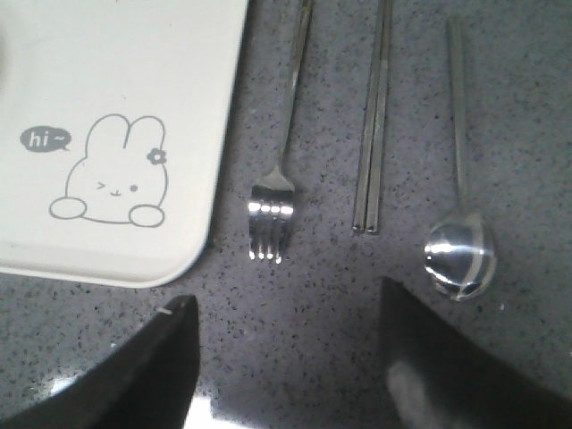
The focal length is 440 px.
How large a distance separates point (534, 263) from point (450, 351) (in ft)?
0.606

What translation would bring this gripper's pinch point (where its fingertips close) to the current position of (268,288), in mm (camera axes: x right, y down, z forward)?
(-11, 14, 123)

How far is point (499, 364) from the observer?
0.259ft

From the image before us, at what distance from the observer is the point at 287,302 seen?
236mm

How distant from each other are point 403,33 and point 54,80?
22.9 cm

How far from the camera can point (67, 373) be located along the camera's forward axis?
0.231 metres

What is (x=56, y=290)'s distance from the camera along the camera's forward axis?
24.5 centimetres

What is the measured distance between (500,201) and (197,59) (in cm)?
20.5

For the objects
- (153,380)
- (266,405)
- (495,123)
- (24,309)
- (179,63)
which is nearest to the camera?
(153,380)

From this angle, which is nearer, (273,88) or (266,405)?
(266,405)

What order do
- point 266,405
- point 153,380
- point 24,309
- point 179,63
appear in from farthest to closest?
point 179,63
point 24,309
point 266,405
point 153,380

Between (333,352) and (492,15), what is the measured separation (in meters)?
0.238

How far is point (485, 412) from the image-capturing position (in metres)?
0.063

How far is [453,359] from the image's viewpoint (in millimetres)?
79

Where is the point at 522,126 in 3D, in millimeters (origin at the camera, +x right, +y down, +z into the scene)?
(141, -46, 262)

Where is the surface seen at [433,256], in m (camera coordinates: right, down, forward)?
(0.082, 0.028, 0.240)

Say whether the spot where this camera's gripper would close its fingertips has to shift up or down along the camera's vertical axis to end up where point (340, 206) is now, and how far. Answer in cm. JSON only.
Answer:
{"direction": "up", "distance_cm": 3.0}

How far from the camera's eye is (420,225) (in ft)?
0.807

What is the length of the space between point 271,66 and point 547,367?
0.752 feet

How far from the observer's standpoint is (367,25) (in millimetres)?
293

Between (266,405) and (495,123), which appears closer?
(266,405)

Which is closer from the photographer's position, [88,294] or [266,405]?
[266,405]

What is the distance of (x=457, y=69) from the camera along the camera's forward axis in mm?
276

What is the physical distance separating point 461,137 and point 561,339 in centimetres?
11.9

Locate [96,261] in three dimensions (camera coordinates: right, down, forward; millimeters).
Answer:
(-104, 32, 246)

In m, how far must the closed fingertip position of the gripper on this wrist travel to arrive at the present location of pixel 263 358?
0.121

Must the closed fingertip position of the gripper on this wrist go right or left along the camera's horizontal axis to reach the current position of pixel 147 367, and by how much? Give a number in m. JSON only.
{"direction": "left", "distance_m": 0.027}
